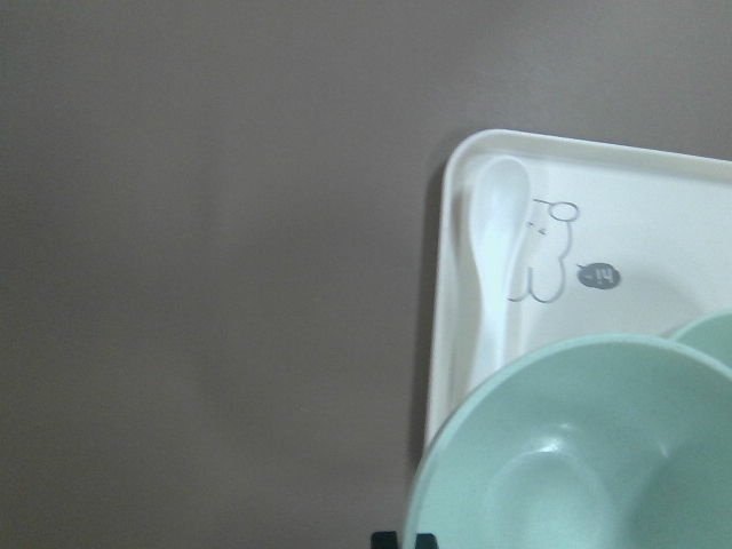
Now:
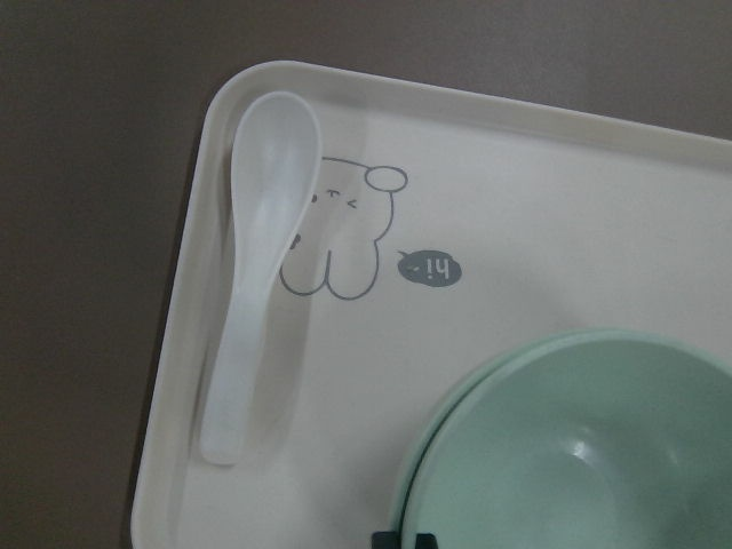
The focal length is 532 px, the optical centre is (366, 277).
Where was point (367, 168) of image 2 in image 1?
[550, 204]
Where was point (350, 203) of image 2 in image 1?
[540, 231]
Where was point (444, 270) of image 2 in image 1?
[609, 277]
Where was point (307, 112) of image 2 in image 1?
[523, 171]
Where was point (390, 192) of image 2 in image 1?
[568, 221]
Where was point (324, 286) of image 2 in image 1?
[528, 294]
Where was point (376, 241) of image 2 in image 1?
[561, 258]
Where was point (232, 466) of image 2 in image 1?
hidden
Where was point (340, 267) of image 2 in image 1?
[539, 279]
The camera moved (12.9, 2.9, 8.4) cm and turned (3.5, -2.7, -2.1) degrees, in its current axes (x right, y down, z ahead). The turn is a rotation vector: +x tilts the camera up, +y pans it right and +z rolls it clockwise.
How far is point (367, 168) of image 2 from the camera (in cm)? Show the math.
Match in image 1: (550, 204)
Lens distortion: small
With the camera's turn undone = (550, 204) rotated by (-3.5, 2.7, 2.1) degrees = (579, 243)
Disparity in x = 579 − 367 = 212 px
Pixels from centre = 579 − 366 = 213 px
Depth = (focal length × move right − pixels from centre × move ahead) / disparity = (532 × 12.9 − 213 × 8.4) / 212 = (6862.8 − 1789.2) / 212 = 5073.6 / 212 = 23.9 cm
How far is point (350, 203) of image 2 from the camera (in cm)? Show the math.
Match in image 1: (540, 231)
Lens distortion: small
With the camera's turn undone = (540, 231) rotated by (-3.5, 2.7, 2.1) degrees = (569, 270)
Disparity in x = 569 − 350 = 219 px
Pixels from centre = 569 − 366 = 203 px
Depth = (focal length × move right − pixels from centre × move ahead) / disparity = (532 × 12.9 − 203 × 8.4) / 219 = (6862.8 − 1705.2) / 219 = 5157.6 / 219 = 23.6 cm
